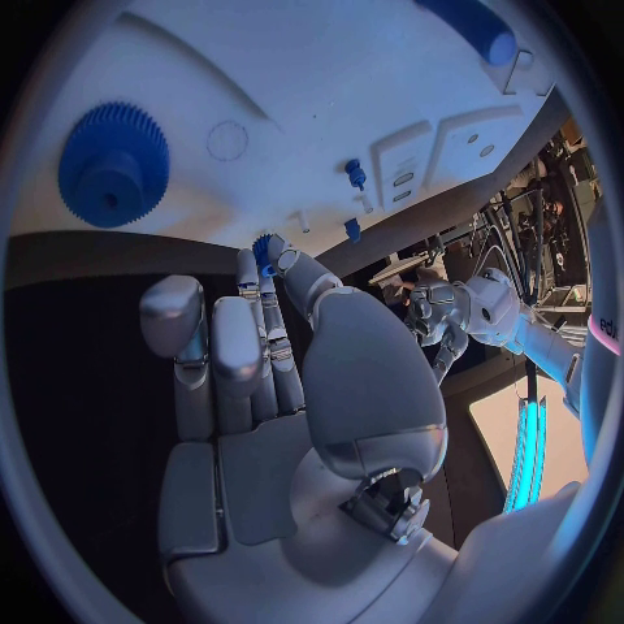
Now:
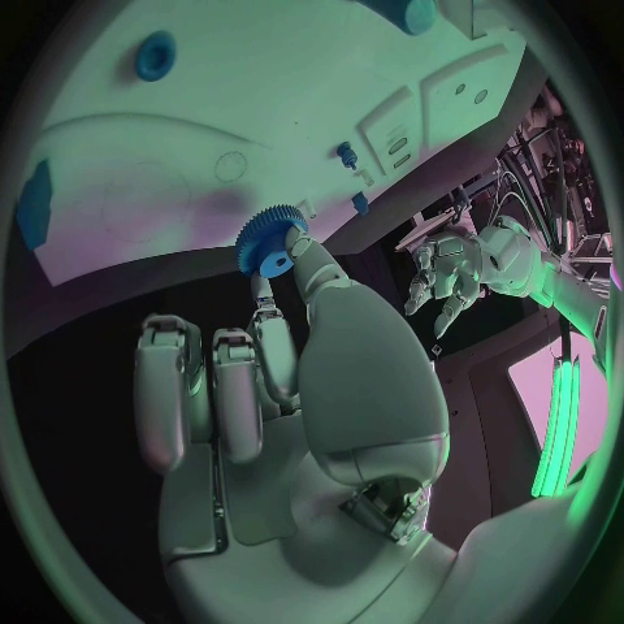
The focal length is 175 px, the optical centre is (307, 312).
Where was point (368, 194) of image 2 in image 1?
[362, 222]
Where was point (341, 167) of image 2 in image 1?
[347, 184]
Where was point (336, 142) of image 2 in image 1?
[347, 156]
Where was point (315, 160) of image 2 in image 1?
[321, 169]
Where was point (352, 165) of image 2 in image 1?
[360, 186]
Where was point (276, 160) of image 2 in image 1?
[281, 153]
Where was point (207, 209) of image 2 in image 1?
[187, 189]
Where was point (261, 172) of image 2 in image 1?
[261, 162]
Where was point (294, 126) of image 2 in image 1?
[312, 119]
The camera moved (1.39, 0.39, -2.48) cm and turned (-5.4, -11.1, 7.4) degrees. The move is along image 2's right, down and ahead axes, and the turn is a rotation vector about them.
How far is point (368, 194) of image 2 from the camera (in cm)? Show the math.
Same point in image 1: (362, 222)
Lens distortion: too large to triangulate
Depth by eye ≈ 24.1 cm
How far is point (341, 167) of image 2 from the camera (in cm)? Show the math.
Same point in image 1: (347, 184)
Lens distortion: too large to triangulate
Depth by eye ≈ 15.7 cm
